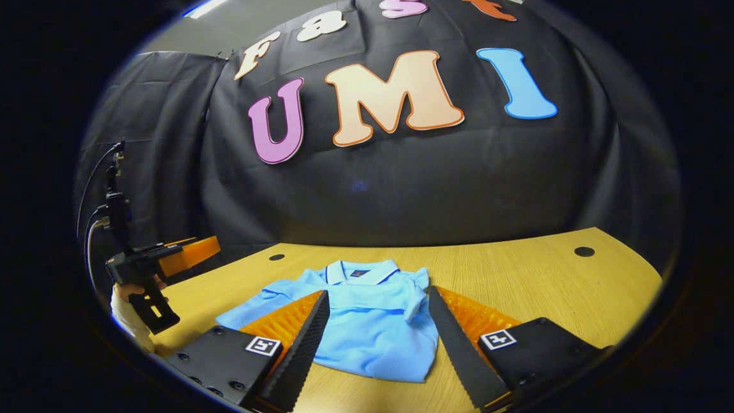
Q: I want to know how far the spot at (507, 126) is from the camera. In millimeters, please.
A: 381 mm
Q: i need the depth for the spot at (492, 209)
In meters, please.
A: 0.442 m
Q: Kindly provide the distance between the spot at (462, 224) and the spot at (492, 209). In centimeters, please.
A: 9.1 cm
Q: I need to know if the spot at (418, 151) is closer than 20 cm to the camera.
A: no
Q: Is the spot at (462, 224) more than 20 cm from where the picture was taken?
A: yes
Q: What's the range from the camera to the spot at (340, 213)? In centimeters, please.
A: 58.7 cm
